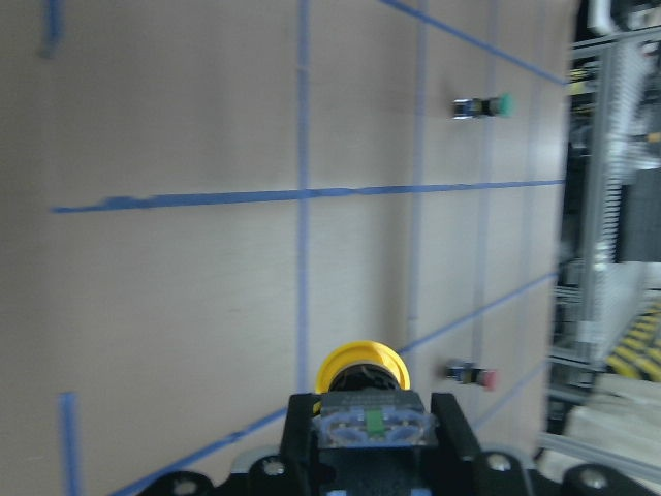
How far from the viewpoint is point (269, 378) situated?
20.33 inches

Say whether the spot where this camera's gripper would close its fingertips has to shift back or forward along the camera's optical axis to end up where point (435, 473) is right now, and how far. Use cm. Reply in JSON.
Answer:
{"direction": "back", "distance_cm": 3.0}

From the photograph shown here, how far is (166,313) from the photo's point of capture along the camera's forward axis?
0.415 m

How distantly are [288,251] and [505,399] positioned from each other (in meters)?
0.790

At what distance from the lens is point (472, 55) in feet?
2.629

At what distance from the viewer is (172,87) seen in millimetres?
400

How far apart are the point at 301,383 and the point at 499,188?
60.6 cm

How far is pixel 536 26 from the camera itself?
3.313 ft

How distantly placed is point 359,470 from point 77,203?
310 mm

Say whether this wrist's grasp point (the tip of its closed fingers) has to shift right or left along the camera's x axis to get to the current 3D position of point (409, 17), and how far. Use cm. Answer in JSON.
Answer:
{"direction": "right", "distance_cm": 9.1}

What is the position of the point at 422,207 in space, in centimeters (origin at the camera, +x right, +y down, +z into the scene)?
(13.7, -6.5, 73.0)

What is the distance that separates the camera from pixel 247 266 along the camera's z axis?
478mm

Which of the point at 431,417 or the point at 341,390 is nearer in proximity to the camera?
the point at 431,417

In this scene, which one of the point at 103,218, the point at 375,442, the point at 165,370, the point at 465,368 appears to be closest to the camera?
the point at 375,442

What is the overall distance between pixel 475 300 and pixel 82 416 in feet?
2.363

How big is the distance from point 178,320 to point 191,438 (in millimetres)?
116

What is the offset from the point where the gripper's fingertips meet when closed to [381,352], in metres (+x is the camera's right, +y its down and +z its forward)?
(0.007, -0.016, 0.035)

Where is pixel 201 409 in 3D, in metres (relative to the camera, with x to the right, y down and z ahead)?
(-0.124, 0.151, 0.452)

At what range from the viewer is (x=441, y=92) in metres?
0.737

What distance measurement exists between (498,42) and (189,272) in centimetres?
74.0

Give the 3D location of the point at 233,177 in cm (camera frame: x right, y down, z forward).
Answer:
(-9.5, -6.9, 45.6)

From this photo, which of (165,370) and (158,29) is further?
(165,370)

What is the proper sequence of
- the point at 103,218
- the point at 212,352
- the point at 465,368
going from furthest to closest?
the point at 465,368 > the point at 212,352 > the point at 103,218

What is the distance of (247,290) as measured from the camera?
0.481 m

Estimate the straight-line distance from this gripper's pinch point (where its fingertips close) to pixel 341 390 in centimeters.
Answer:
1.9

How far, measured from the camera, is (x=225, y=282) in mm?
460

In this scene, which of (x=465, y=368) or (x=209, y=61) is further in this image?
(x=465, y=368)
